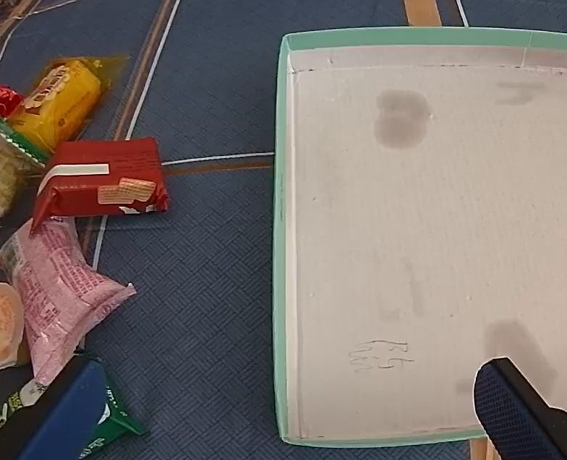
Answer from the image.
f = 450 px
Check whether the teal-edged tray at 495,35 lies at a greater depth than the surface at 547,345. Answer yes or no.
Yes

Along the viewing direction, how far away is the surface at 475,37, in cm?
25.2 centimeters

Check which of the surface at 93,411 and the surface at 430,247 is farther from the camera.
The surface at 430,247

Distance from camera: which is greater, the surface at 61,419 or the surface at 31,286?
The surface at 31,286

Give me the depth of the surface at 505,449. Give it in cm.
8.3 centimeters

